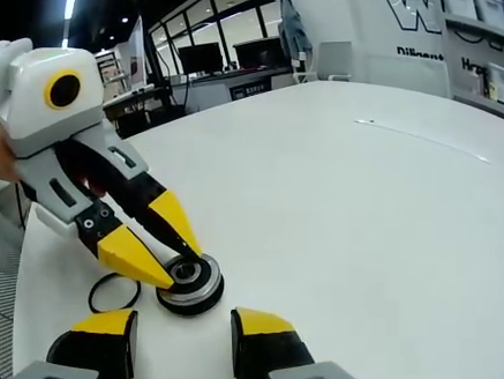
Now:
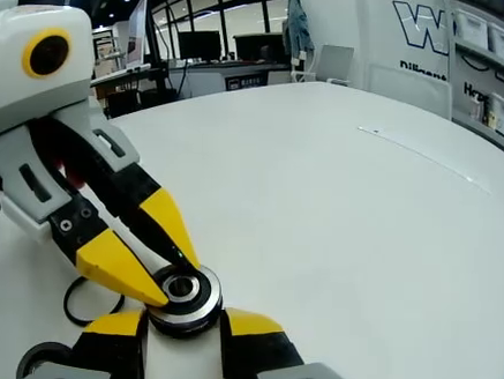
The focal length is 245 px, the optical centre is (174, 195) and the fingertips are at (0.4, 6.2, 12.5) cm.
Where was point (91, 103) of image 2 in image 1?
[105, 125]
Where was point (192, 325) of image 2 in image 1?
[196, 305]
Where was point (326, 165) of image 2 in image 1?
[322, 159]
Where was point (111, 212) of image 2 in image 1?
[127, 213]
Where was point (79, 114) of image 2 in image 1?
[95, 136]
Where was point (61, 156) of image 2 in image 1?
[84, 170]
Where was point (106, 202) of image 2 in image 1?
[123, 206]
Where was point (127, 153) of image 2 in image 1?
[137, 164]
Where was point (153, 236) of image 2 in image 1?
[161, 229]
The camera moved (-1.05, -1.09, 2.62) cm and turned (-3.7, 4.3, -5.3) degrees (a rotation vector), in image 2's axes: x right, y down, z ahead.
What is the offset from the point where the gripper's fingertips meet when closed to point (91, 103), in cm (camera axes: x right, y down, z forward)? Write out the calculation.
Same point in image 1: (105, 125)
Lens distortion: too large to triangulate
Depth ≈ 14.6 cm
Right of the camera ≈ -5.4 cm
Down from the camera ≈ -6.0 cm
Offset = (right, down, depth) - fingertips = (-5.4, -6.0, 14.6) - (0.4, 6.2, 12.5) = (-5.8, -12.2, 2.1) cm
Between the fingers? no
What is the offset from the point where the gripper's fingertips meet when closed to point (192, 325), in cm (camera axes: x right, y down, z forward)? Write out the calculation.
Same point in image 1: (196, 305)
Lens distortion: too large to triangulate
Depth ≈ 10.9 cm
Right of the camera ≈ 0.9 cm
Down from the camera ≈ 6.4 cm
Offset = (right, down, depth) - fingertips = (0.9, 6.4, 10.9) - (0.4, 6.2, 12.5) = (0.5, 0.2, -1.6) cm
Between the fingers? yes
